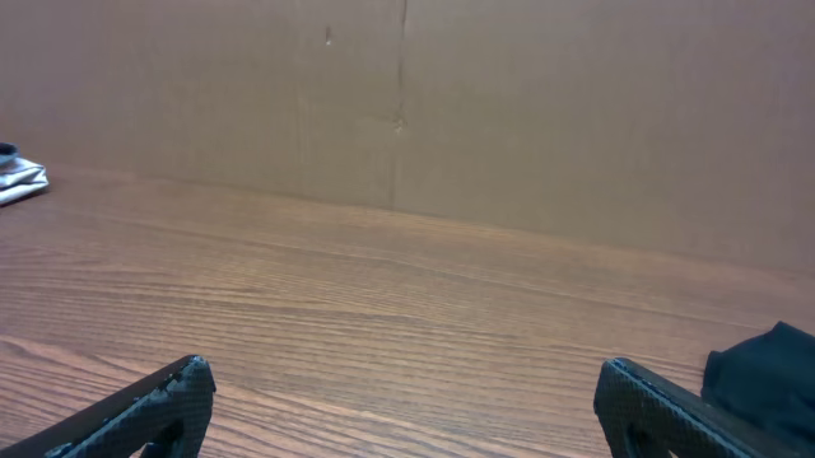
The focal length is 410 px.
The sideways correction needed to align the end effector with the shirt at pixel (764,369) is 11 in to the right.
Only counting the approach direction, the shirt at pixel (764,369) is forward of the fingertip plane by 7 in.
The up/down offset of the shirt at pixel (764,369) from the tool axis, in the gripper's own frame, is 7 in down.
